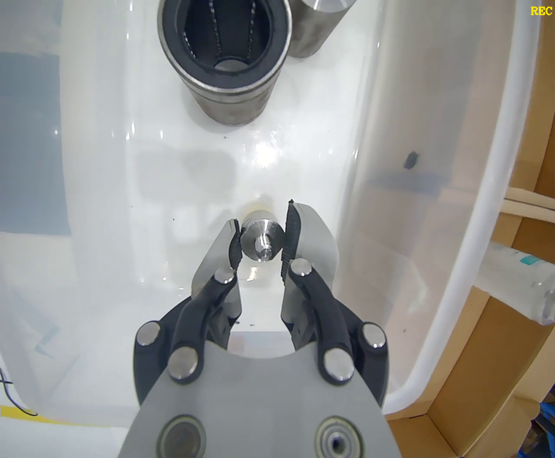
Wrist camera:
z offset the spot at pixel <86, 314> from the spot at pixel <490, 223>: 86 mm
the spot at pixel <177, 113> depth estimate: 140 mm
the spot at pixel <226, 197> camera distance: 160 mm
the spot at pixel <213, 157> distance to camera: 151 mm
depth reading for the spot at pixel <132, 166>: 144 mm
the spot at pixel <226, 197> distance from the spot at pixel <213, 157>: 31 mm
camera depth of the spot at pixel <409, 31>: 116 mm
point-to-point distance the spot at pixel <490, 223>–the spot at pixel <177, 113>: 183 mm
